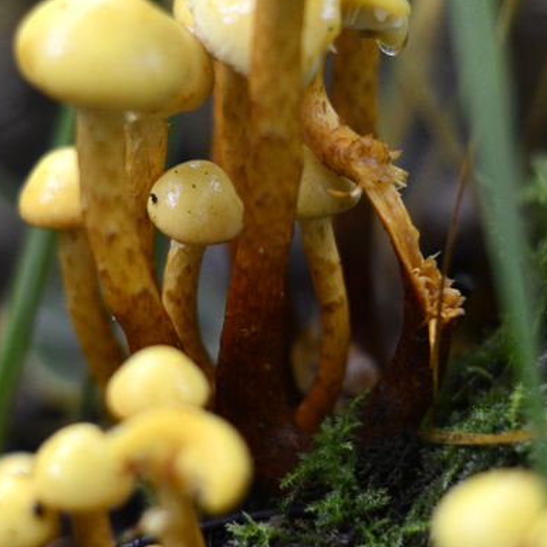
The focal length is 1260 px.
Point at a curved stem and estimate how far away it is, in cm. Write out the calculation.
Pixel: (118, 230)
Opposite edges: (87, 108), (144, 344)
Span in the image = √((144 - 87)² + (344 - 108)²) = 243 px
True span ≈ 3.6 cm
Depth = focal length · true span / span in the image = 1260 · 3.6 / 243 = 18.7 cm
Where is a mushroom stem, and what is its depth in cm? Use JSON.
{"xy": [267, 220], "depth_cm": 18.3}
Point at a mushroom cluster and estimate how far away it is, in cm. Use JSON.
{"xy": [243, 54], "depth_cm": 17.5}
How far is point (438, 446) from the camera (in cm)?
19.1
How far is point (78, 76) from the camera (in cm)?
15.1
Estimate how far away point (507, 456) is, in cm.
18.0
